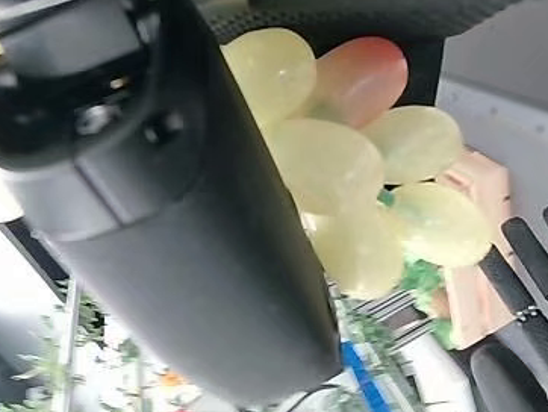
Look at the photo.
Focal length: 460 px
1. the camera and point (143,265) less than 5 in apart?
Yes.
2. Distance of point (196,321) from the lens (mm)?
66 mm.
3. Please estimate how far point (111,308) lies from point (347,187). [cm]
5.4 cm.
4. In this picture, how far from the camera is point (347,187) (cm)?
9.8 cm.
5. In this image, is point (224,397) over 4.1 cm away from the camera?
Yes.
